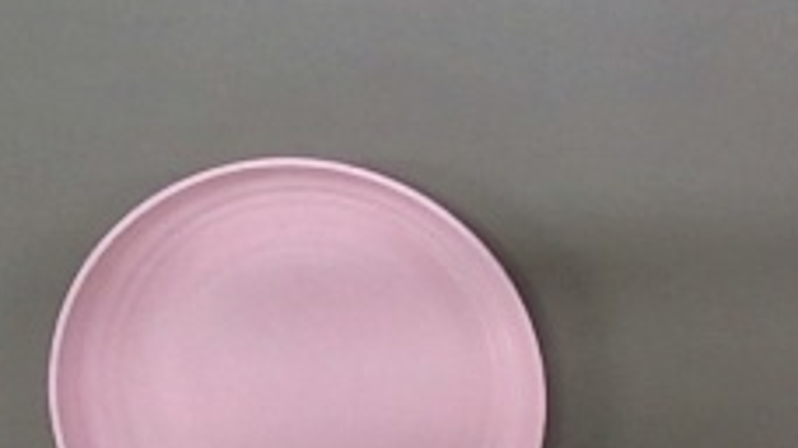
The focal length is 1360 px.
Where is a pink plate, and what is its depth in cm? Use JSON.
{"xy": [299, 372], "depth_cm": 56.2}
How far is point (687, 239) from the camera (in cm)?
55.5
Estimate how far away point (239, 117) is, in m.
0.539
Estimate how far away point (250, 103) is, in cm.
53.8
